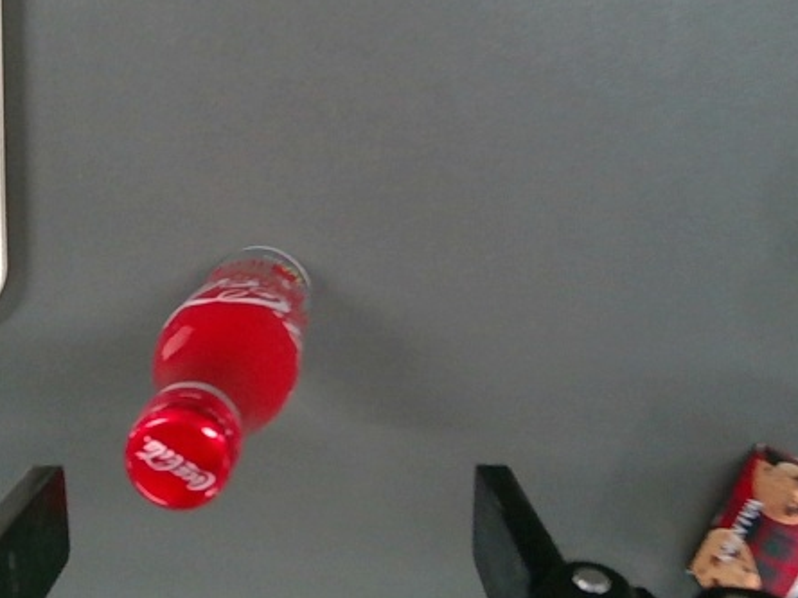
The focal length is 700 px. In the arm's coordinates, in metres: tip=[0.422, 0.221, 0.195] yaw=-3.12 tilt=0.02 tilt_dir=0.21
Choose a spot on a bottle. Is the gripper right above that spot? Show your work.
Bottle: pixel (229, 349)
Where the gripper would land: (287, 348)
Error right in the image ≈ -0.019 m
Error up in the image ≈ 0.006 m
Image right, in the arm's axes = (cos(yaw), sin(yaw)) = (cos(-3.12), sin(-3.12)) = (-1.000, -0.022)
Image up, in the arm's axes = (-sin(yaw), cos(yaw)) = (0.022, -1.000)
Move = error right × image right + error up × image up = -0.019 × (-1.000, -0.022) + 0.006 × (0.022, -1.000) = (0.019, -0.006) m
Target = tip + move = (0.422, 0.221) + (0.019, -0.006) = (0.441, 0.215) m
Length of the move = √(0.019² + (-0.006)²) = 0.01992 m
Lined up (within 0.02 m)? 0.01992 < 0.02, so yes
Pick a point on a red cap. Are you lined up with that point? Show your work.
Red cap: pixel (184, 439)
Where the gripper would land: (287, 348)
Error right in the image ≈ -0.024 m
Error up in the image ≈ -0.004 m
Image right, in the arm's axes = (cos(yaw), sin(yaw)) = (cos(-3.12), sin(-3.12)) = (-1.000, -0.022)
Image up, in the arm's axes = (-sin(yaw), cos(yaw)) = (0.022, -1.000)
Move = error right × image right + error up × image up = -0.024 × (-1.000, -0.022) + (-0.004) × (0.022, -1.000) = (0.024, 0.005) m
Target = tip + move = (0.422, 0.221) + (0.024, 0.005) = (0.446, 0.226) m
Length of the move = √(0.024² + 0.005²) = 0.025 m
Lined up (within 0.02 m)? 0.025 ≥ 0.02, so no
